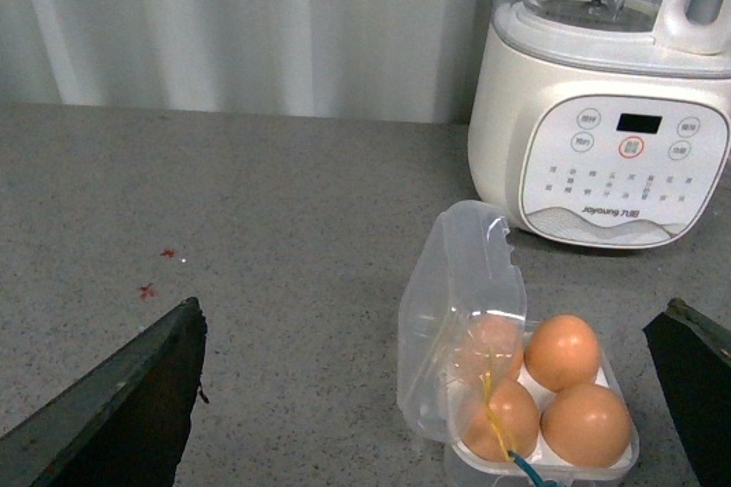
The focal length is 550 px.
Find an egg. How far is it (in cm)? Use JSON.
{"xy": [587, 422], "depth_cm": 27.3}
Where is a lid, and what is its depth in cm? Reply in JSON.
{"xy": [466, 285], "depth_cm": 24.3}
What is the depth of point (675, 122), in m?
0.395
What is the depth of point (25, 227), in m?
0.470
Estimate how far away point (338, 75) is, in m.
0.669
